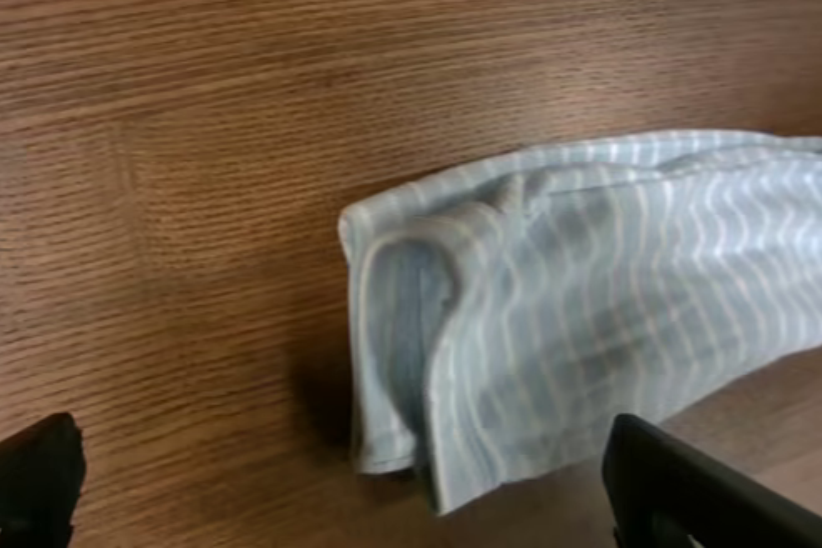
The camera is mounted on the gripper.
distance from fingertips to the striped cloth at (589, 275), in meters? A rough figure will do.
0.13 meters
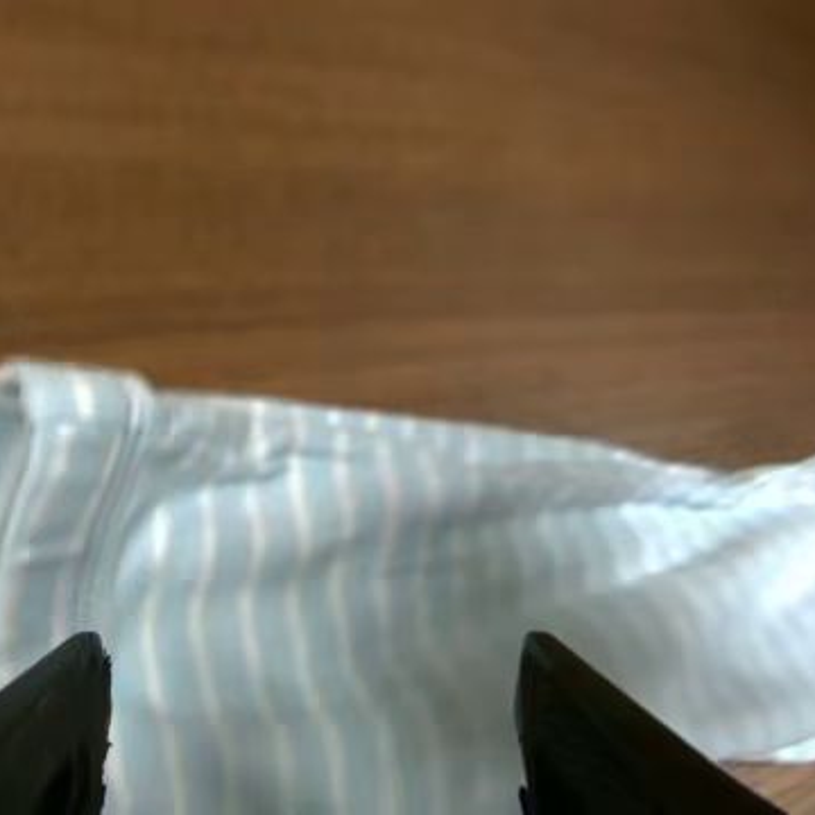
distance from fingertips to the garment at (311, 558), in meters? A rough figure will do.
0.08 meters
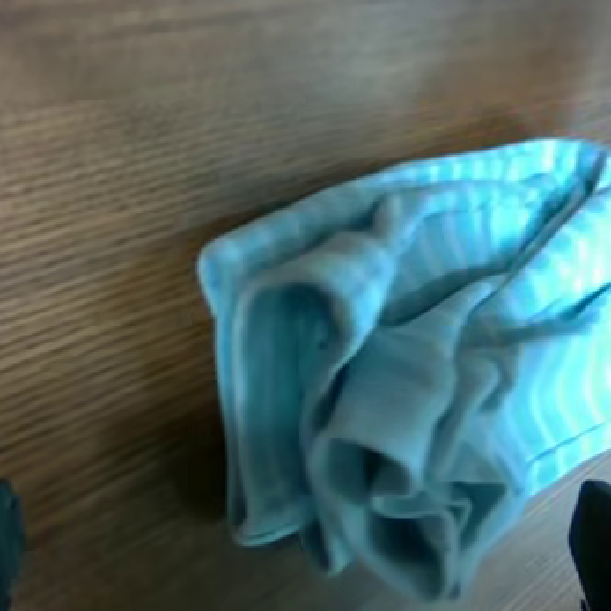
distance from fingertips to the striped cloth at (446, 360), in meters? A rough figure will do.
0.06 meters
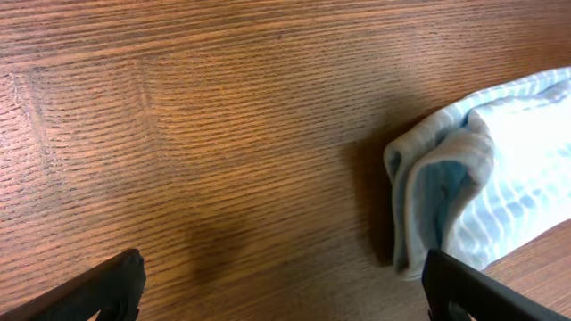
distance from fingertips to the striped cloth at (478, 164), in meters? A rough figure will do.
0.09 meters
